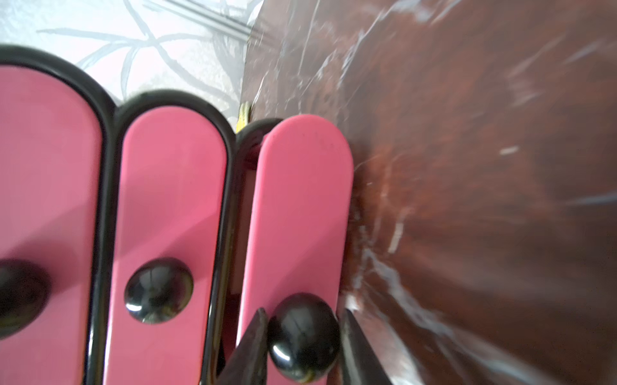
Q: Give the 3D distance separating the spot at 412,233 and the lowest knob at pixel 302,340. Round it.
A: The distance of the spot at 412,233 from the lowest knob at pixel 302,340 is about 6 cm.
Q: How far off is the lowest knob at pixel 302,340 from whoever took this picture? Round it.
A: From the lens, the lowest knob at pixel 302,340 is about 8 cm away.
Q: What is the distance between the camera and the spot at 404,242? Round it.
A: The spot at 404,242 lies at roughly 9 cm from the camera.
Q: For this image, determine the depth of the spot at 382,355. Round it.
A: The distance between the camera and the spot at 382,355 comes out to 10 cm.
Q: Check: the spot at 412,233 nearer than 7 cm to camera?
A: no
Q: What's the z-distance of the spot at 79,197 from the camera? Round it.
A: The spot at 79,197 is at a depth of 10 cm.
Q: Who's closer to the camera, the spot at 107,291 or the spot at 435,294?
A: Out of the spot at 107,291 and the spot at 435,294, closest to the camera is the spot at 435,294.
